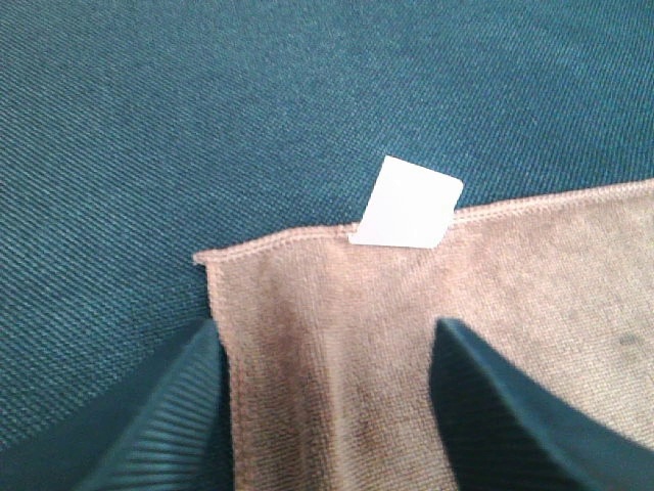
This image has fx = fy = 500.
Question: Along the viewing direction, how far away is the spot at pixel (x=487, y=388)? Report lengths in millimeters. Leave out the unit.
Answer: 88

Question: How much distance separates the camera from the spot at pixel (x=295, y=306)? Report lengths in millimeters. Leave out the unit.
Answer: 162

Question: Depth check: is the spot at pixel (x=139, y=447) in front of the spot at pixel (x=347, y=204) from the camera's point of view?
Answer: yes

Question: Please estimate how far the spot at pixel (x=104, y=139) lies from the spot at pixel (x=487, y=388). Report lengths in millimeters. Leave out the unit.
Answer: 161

Question: Does the spot at pixel (x=104, y=139) lie beyond 340 mm of the camera?
Answer: no

